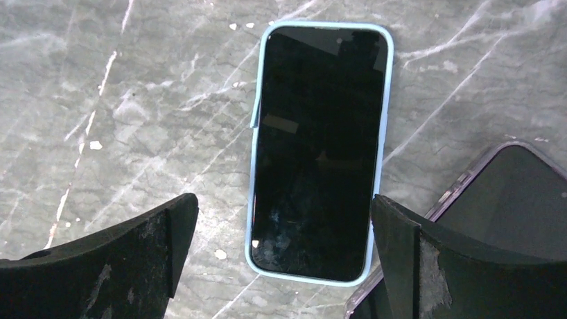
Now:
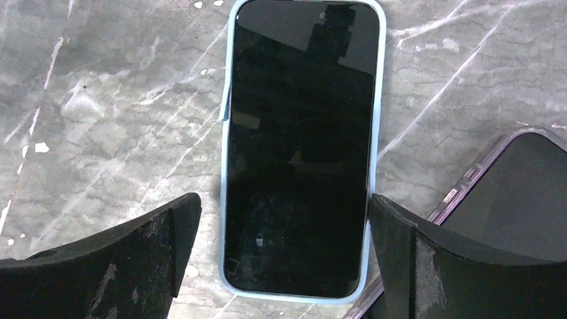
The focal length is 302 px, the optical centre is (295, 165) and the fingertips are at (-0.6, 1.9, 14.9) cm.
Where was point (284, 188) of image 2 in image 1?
[303, 185]
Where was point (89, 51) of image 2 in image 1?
[138, 64]
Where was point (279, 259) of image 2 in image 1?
[296, 245]
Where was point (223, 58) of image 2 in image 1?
[254, 73]
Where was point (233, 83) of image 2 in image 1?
[262, 96]
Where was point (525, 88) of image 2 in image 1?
[513, 106]
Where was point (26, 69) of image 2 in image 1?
[84, 78]
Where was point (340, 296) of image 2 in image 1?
[348, 280]
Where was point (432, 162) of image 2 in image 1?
[431, 167]
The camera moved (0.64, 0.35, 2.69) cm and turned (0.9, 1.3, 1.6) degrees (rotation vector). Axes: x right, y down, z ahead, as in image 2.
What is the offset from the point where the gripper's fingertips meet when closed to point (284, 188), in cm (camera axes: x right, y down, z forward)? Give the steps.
Match in image 1: (303, 185)
Lens distortion: small
Without the rotation = (303, 185) rotated by (-0.9, -1.3, -1.6) degrees = (297, 190)
Disparity in x = 297 - 284 = 13 px
Pixels from centre = 297 - 295 = 2 px
Depth = (focal length * move right - pixels from centre * move ahead) / disparity = (302 * 0.64 - 2 * 2.69) / 13 = (193.28 - 5.38) / 13 = 187.9 / 13 = 14.5 cm
Right of the camera = (x - centre x) * depth / focal length = (284 - 295) * 14.5 / 302 = -0.5 cm
Down from the camera = (y - centre y) * depth / focal length = (188 - 165) * 14.5 / 302 = 1.1 cm
From the fingertips = (right, down, depth) - fingertips = (-0.5, 1.1, 14.5) - (-0.6, 1.9, 14.9) = (0.1, -0.8, -0.4) cm
Between the fingers? yes
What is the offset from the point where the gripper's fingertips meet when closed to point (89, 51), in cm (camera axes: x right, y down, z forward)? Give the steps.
Match in image 1: (138, 64)
Lens distortion: small
Without the rotation = (138, 64) rotated by (-0.9, -1.3, -1.6) degrees = (127, 73)
Disparity in x = 127 - 89 = 38 px
Pixels from centre = 127 - 295 = -168 px
Depth = (focal length * move right - pixels from centre * move ahead) / disparity = (302 * 0.64 - (-168) * 2.69) / 38 = (193.28 - (-451.92)) / 38 = 645.2 / 38 = 17.0 cm
Right of the camera ~ -11.8 cm
Down from the camera ~ -6.5 cm
From the fingertips = (right, down, depth) - fingertips = (-11.8, -6.5, 17.0) - (-0.6, 1.9, 14.9) = (-11.2, -8.4, 2.1) cm
Between the fingers? no
